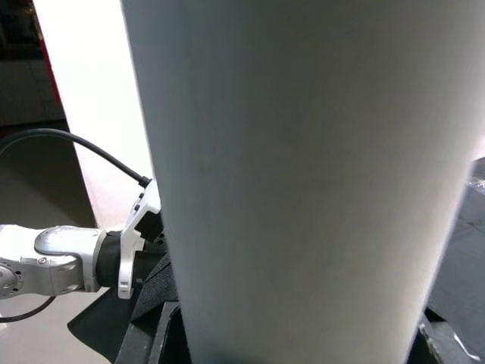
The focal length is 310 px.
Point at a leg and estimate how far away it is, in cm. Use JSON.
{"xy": [303, 175], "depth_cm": 4.4}
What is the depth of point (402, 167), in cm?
4.3
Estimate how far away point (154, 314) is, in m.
0.067
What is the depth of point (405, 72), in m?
0.039
